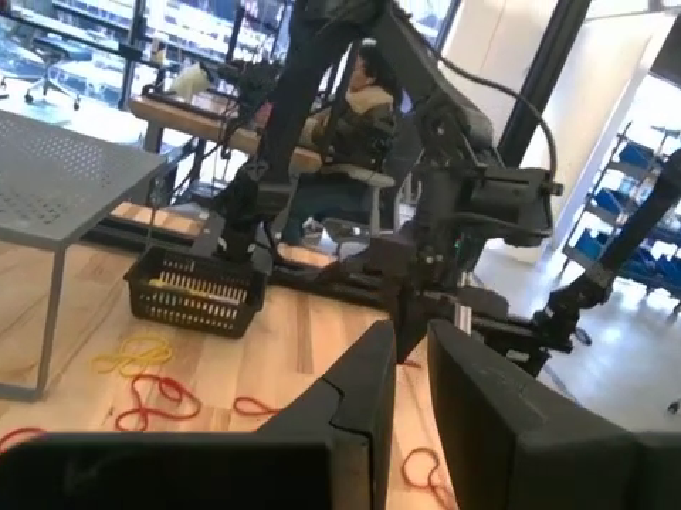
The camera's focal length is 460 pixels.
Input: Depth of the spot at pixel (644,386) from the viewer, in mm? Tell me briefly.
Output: In camera coordinates, the spot at pixel (644,386) has a depth of 2832 millimetres.
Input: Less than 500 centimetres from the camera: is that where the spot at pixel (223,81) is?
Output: Yes.
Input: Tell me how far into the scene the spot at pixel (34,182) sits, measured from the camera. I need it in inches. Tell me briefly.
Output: From the lens, the spot at pixel (34,182) is about 17.1 inches away.
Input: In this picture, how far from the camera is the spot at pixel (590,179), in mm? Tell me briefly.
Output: From where the picture was taken, the spot at pixel (590,179) is about 4161 millimetres away.
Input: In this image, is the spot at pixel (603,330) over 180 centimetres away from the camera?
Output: Yes.
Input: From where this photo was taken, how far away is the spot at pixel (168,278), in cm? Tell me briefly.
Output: The depth of the spot at pixel (168,278) is 62.9 centimetres.
